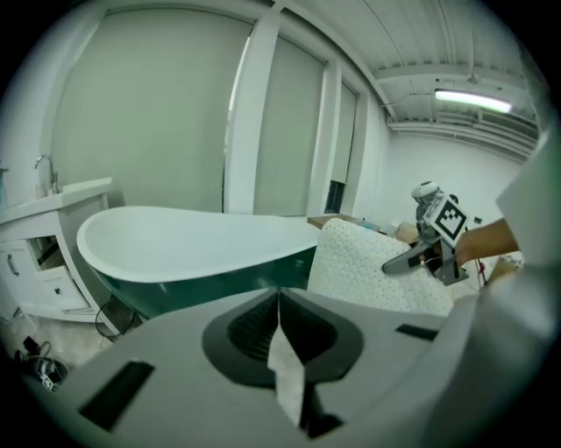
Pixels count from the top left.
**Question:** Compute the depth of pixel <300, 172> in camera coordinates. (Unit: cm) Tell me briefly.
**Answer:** The z-distance from the camera to pixel <300, 172> is 138.6cm.

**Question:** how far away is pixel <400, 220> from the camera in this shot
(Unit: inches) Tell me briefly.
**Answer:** Pixel <400, 220> lies at roughly 89.0in from the camera.

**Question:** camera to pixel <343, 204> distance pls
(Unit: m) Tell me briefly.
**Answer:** The range from the camera to pixel <343, 204> is 2.022m.

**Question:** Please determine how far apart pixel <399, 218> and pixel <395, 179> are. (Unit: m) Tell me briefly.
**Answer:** The distance of pixel <399, 218> from pixel <395, 179> is about 0.834m.

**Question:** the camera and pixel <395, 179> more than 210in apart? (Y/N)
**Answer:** N

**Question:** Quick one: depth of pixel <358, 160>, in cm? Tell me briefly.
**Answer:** Looking through the camera, pixel <358, 160> is about 170.1cm away.

